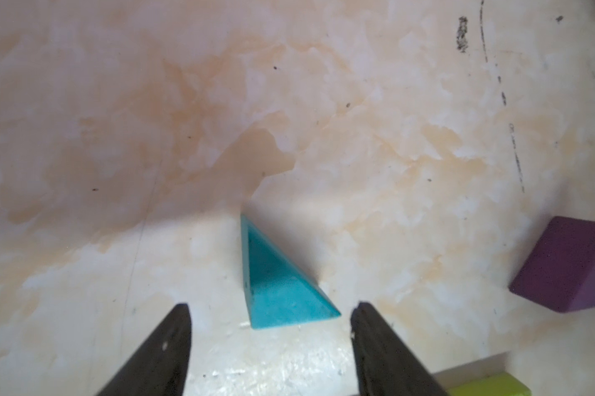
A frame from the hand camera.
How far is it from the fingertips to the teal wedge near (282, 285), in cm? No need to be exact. 2
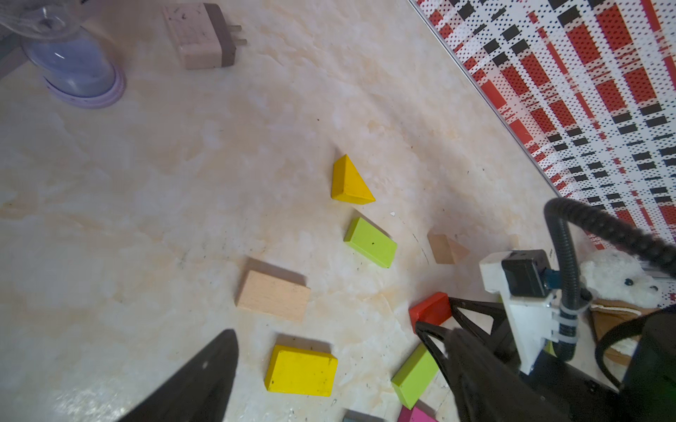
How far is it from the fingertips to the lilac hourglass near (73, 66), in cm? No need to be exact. 22
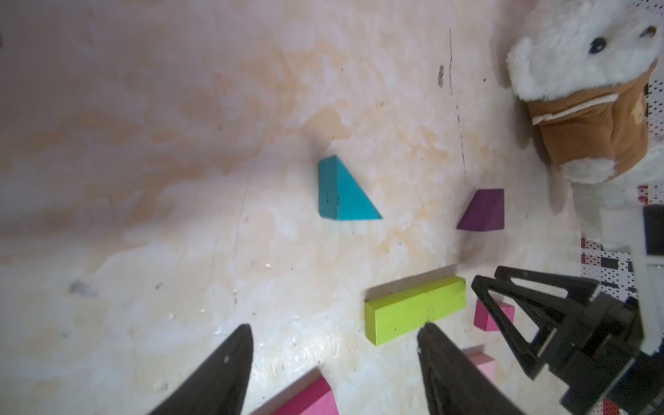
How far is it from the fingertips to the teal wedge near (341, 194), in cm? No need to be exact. 8
